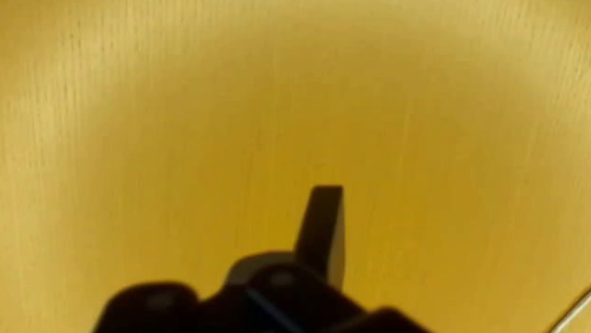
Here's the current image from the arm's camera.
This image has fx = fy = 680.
Input: distance from camera to the spot at (352, 311)? Use cm. Digits only.
Output: 10.7
Input: Is the spot at (24, 218) nearer than 36 centimeters to the camera or not? Yes or no?
Output: no
Input: What's the camera depth reading for the spot at (185, 28)? Use cm. Digits only.
Output: 51.4
Input: 30 centimeters — is the spot at (7, 201) closer than that to the camera? Yes or no?
Output: no
